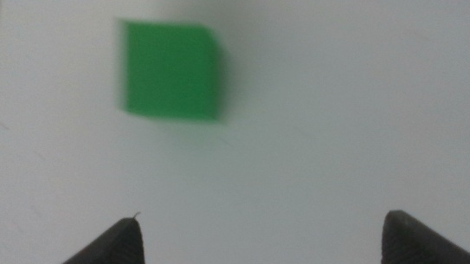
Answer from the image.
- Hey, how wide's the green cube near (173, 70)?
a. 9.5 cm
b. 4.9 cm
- b
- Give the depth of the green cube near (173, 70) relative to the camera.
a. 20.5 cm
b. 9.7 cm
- a
